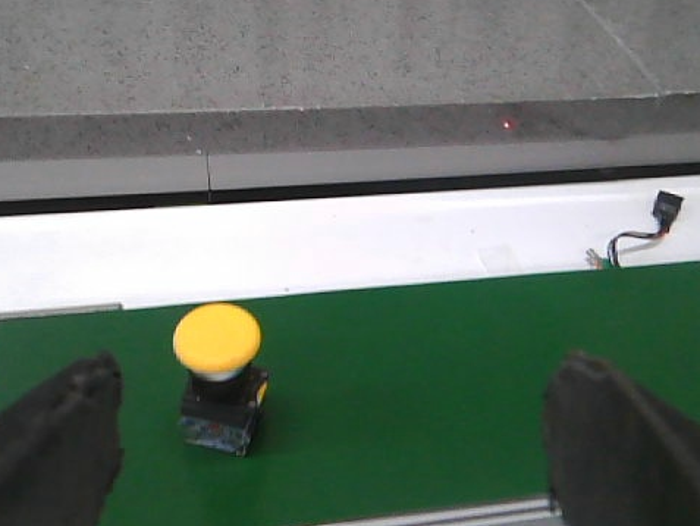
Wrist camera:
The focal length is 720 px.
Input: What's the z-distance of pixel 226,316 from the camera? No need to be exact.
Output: 33 cm
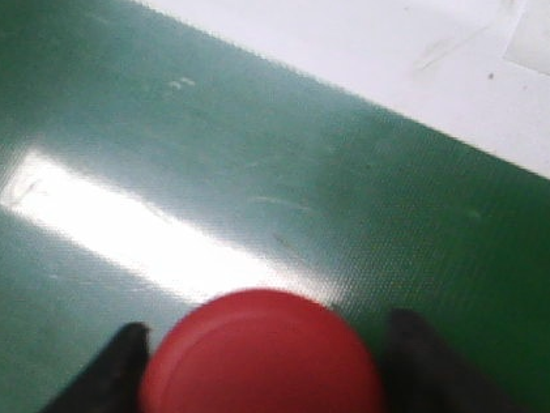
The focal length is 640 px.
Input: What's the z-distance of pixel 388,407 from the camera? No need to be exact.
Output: 12 cm
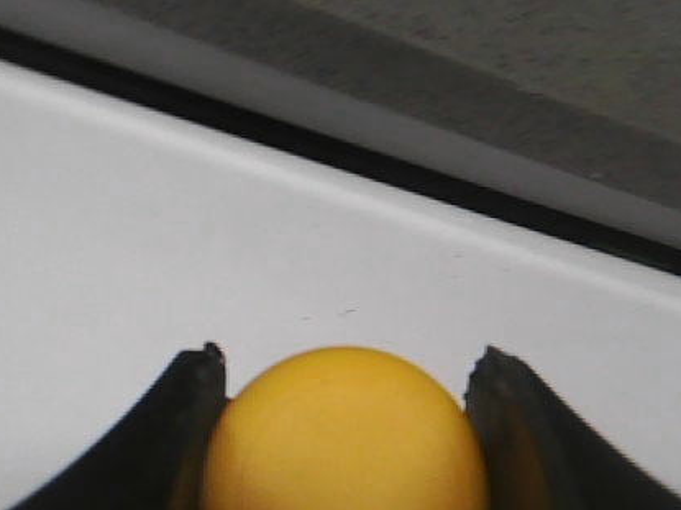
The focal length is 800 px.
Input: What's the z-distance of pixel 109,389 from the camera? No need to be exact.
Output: 30 cm
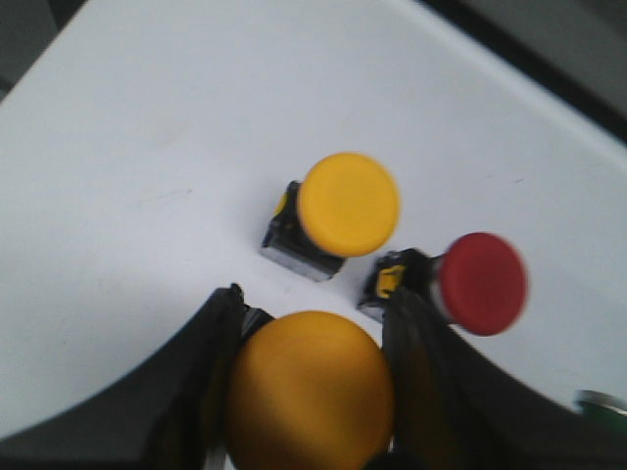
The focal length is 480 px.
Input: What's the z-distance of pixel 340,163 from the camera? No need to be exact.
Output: 17 cm
